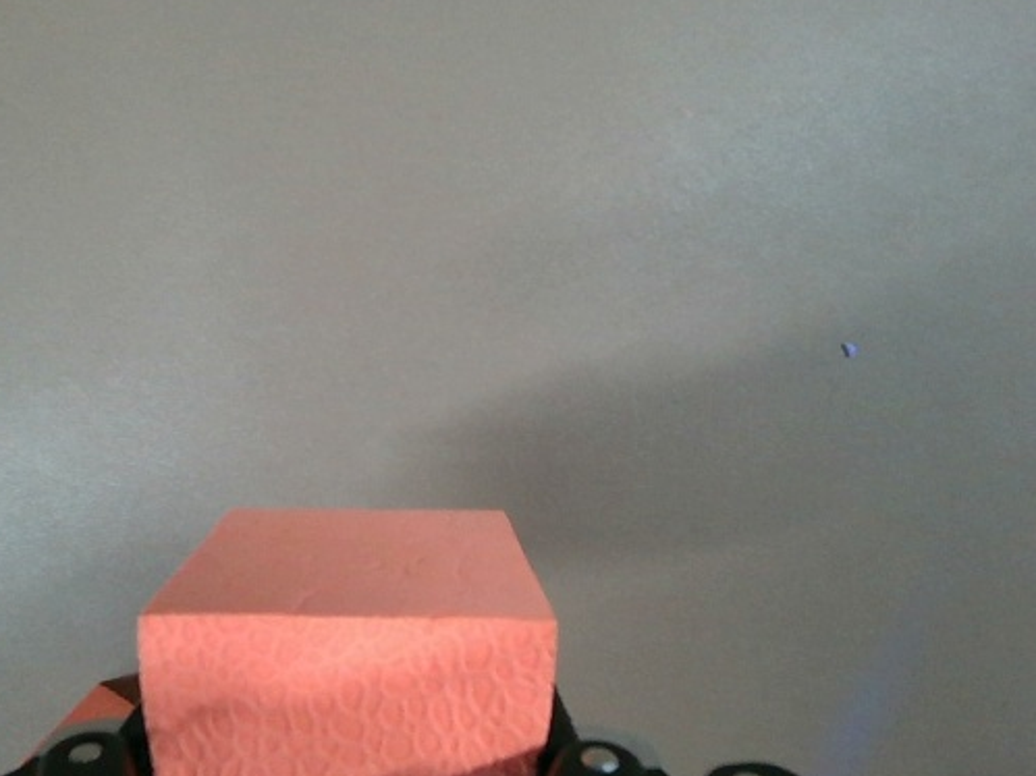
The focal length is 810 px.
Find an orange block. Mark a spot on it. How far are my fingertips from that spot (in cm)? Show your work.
Where the fingertips would meet: at (360, 705), depth ≈ 16.4 cm
Orange block: at (351, 662), depth ≈ 11.4 cm
Forward = object depth - fingertip depth = 11.4 - 16.4 = -5.0 cm
Right of the fingertips ≈ 0.2 cm
Down from the fingertips ≈ -2.5 cm
Total distance = √(forward² + right² + down²) = √((-5.0)² + 0.2² + (-2.5)²) = 5.6 cm
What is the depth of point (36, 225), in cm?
27.6
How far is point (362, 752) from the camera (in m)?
0.116
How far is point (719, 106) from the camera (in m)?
0.273
